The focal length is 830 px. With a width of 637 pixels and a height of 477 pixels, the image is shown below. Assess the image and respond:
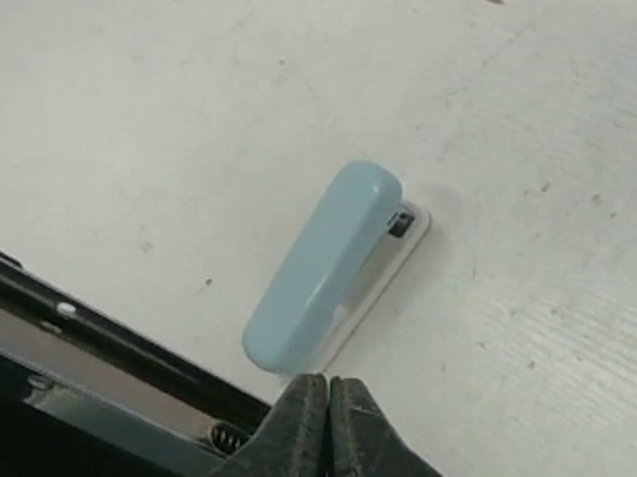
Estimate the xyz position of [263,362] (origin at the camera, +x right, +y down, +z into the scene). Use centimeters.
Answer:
(-2.4, 5.6, 36.8)

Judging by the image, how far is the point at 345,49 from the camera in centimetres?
46.1

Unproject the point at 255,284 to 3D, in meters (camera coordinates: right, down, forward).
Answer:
(-0.032, 0.024, 0.430)

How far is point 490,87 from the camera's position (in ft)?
1.341

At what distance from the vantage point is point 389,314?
38.8 cm

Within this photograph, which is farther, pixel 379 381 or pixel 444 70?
pixel 444 70

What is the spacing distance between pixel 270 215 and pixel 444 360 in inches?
5.13

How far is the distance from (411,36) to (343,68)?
0.040 m

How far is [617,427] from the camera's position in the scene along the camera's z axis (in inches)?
12.66

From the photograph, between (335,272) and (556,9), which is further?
(556,9)

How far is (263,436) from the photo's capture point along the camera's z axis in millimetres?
109

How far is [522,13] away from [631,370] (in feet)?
0.621

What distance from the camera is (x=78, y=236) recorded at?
506mm

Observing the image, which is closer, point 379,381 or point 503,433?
point 503,433

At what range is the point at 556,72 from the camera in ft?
1.295

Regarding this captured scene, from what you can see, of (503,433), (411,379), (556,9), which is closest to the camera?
(503,433)

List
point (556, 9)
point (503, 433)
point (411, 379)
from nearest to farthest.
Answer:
point (503, 433), point (411, 379), point (556, 9)

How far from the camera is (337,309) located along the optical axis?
37.4 cm

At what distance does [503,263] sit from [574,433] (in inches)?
3.26

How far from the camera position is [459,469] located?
345 mm

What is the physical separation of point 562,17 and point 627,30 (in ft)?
0.109

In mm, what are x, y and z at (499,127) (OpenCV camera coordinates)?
(87, -53, 398)
